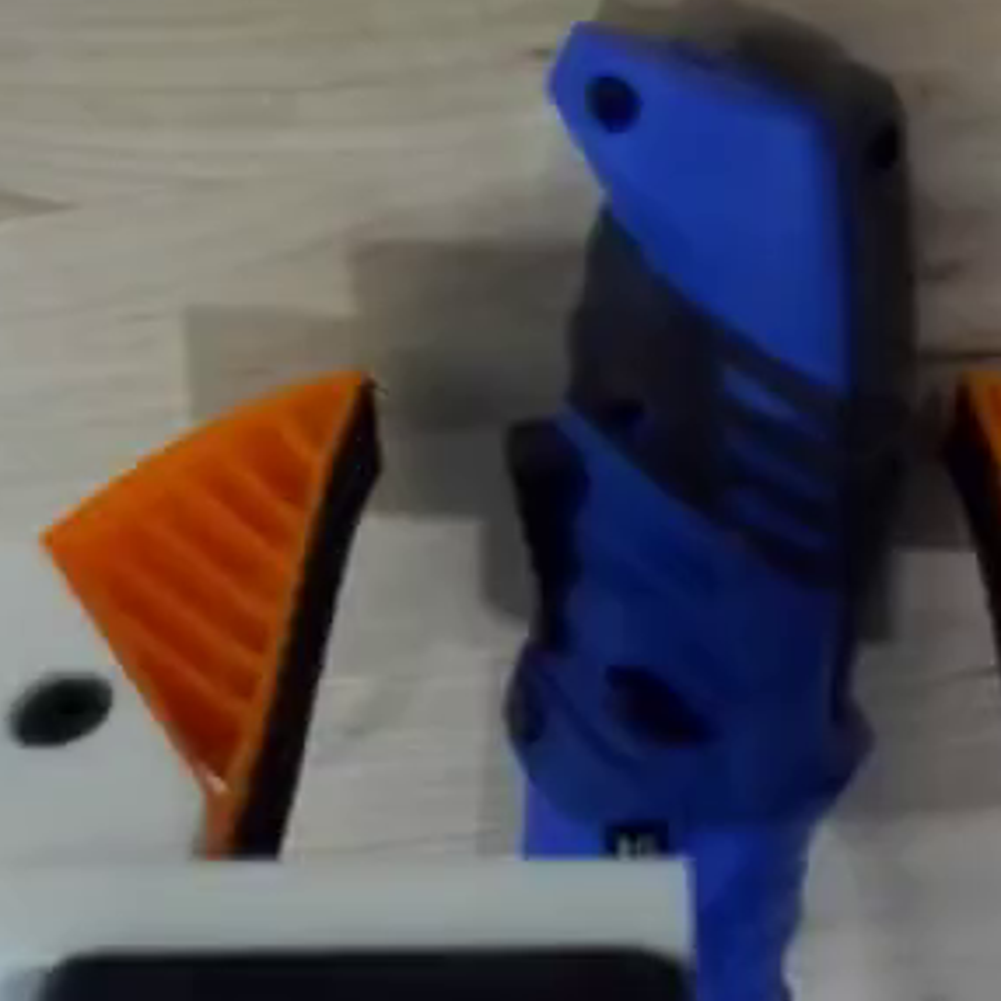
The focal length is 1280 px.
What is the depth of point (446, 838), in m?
0.250
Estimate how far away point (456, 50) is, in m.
0.188
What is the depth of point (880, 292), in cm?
16.7
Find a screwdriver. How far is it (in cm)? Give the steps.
Position in the image: (715, 435)
Opposite edges: (521, 490), (889, 532)
Size in pixels = √((889 - 521)² + (532 - 490)²) = 370 px
True size ≈ 5.2 cm
Depth = focal length × true size / size in pixels = 1280 × 5.2 / 370 = 18.0 cm
